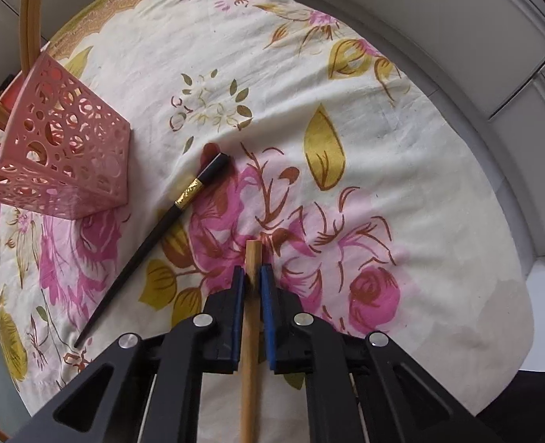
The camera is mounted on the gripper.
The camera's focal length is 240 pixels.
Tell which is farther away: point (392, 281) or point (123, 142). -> Point (123, 142).
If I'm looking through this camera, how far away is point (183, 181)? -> Roughly 0.135 m.
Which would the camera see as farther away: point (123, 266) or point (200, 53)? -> Point (200, 53).
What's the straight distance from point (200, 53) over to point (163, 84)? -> Roughly 0.041 m.
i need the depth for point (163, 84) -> Roughly 0.157 m.
